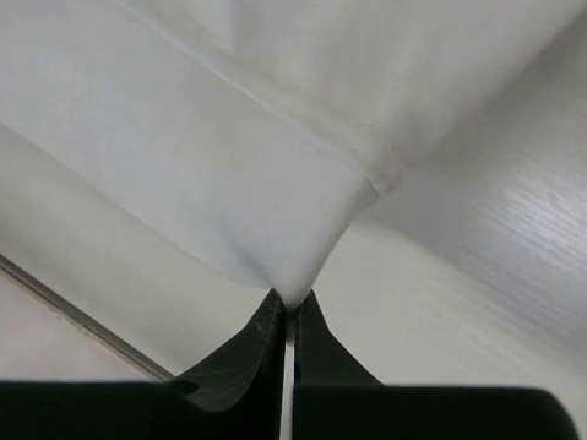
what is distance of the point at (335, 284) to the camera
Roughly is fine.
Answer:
approximately 235 millimetres
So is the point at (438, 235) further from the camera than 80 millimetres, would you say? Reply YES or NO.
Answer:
YES
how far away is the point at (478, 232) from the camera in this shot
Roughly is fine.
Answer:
approximately 183 millimetres
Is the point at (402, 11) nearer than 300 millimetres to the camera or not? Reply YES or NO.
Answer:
YES
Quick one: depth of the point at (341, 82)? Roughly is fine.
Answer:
approximately 173 millimetres
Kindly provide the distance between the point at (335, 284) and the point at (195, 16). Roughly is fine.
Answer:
approximately 133 millimetres
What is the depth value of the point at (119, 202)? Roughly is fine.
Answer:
approximately 278 millimetres
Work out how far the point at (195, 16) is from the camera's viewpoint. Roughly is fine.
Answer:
approximately 192 millimetres
